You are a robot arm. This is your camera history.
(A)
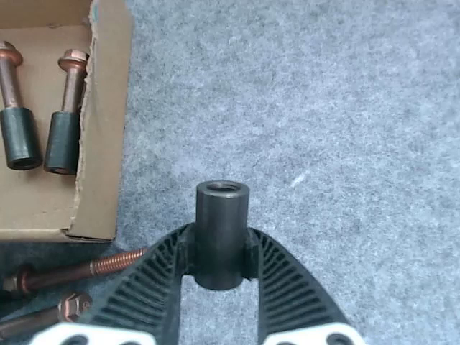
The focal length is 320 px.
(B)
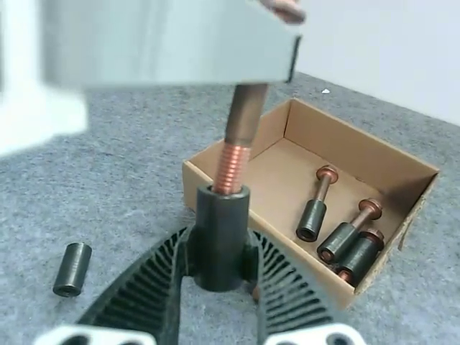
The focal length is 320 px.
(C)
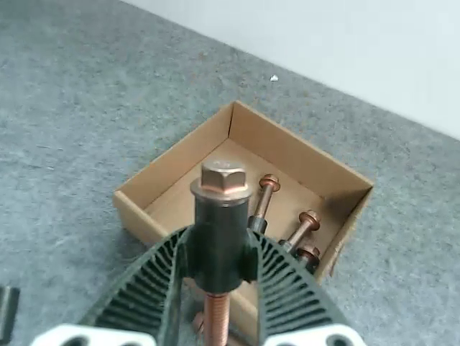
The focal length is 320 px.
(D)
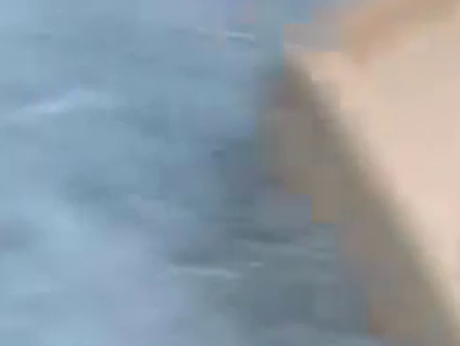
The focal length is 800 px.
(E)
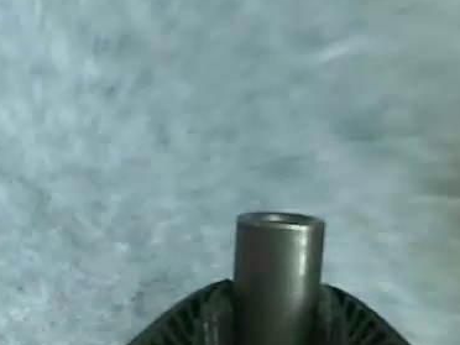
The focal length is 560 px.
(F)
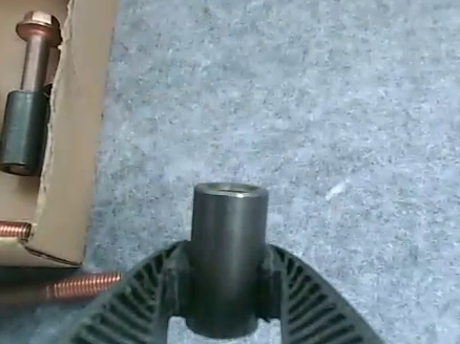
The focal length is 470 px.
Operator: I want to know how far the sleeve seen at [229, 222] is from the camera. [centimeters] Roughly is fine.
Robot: 11 centimetres.
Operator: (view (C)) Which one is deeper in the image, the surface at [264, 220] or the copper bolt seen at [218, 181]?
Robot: The surface at [264, 220].
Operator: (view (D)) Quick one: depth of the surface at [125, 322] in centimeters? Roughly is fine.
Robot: 18 centimetres.
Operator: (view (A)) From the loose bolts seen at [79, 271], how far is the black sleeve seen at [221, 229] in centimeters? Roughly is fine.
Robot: 11 centimetres.
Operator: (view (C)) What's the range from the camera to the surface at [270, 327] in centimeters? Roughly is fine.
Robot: 8 centimetres.
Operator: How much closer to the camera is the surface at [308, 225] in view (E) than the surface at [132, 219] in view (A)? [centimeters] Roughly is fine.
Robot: 8 centimetres.
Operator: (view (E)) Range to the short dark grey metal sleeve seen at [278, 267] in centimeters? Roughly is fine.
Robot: 11 centimetres.
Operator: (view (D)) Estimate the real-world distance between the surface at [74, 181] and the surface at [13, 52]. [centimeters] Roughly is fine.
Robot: 3 centimetres.
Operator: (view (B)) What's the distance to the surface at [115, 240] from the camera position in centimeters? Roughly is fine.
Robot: 26 centimetres.
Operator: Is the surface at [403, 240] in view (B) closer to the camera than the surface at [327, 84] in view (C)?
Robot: Yep.
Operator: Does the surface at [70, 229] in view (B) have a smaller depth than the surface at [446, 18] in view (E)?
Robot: Nope.
